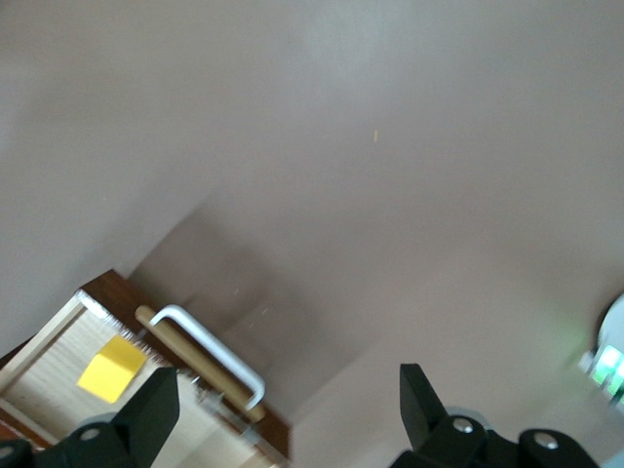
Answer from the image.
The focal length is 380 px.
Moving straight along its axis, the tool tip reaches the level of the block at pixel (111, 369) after 268 millimetres.
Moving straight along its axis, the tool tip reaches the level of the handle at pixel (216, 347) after 293 millimetres.
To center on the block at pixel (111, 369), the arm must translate left.
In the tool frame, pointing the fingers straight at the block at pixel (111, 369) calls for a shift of 227 millimetres left and 130 millimetres down.
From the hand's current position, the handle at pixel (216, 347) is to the left.
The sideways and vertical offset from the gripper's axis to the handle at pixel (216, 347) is 107 millimetres left and 114 millimetres down.
